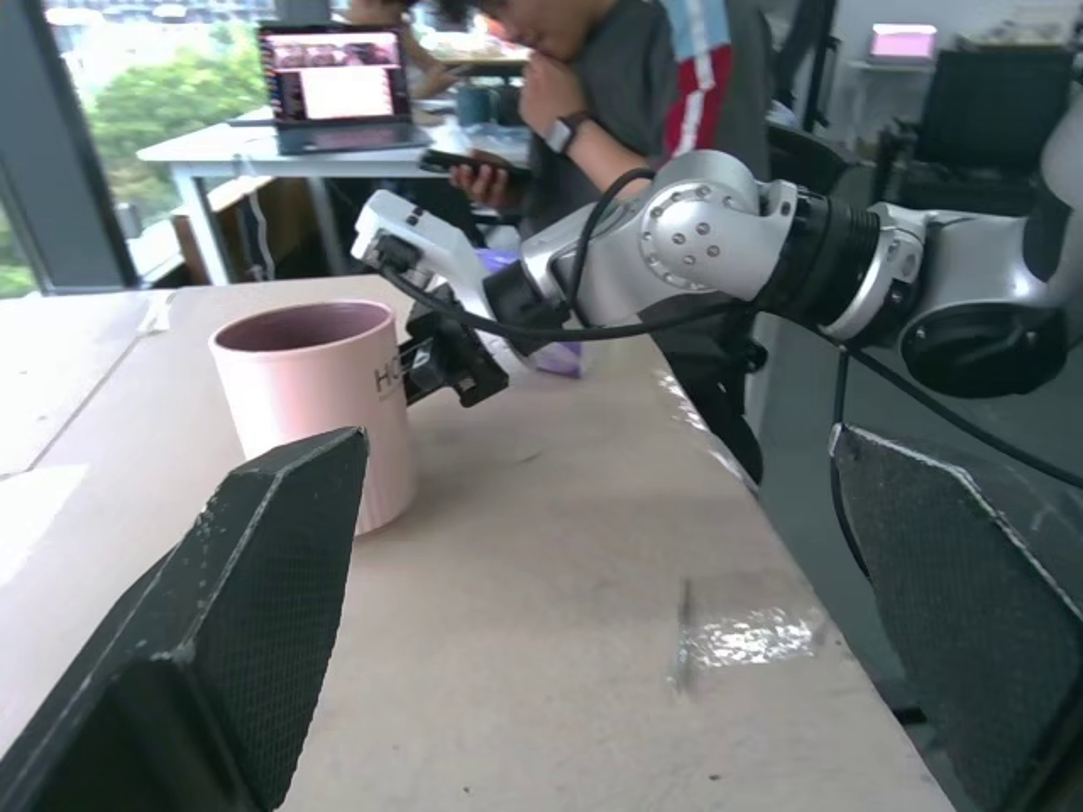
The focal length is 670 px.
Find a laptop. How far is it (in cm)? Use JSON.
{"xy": [335, 76], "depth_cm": 112.0}
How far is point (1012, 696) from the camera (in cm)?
6.5
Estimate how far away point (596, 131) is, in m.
0.907
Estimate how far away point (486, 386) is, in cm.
37.1
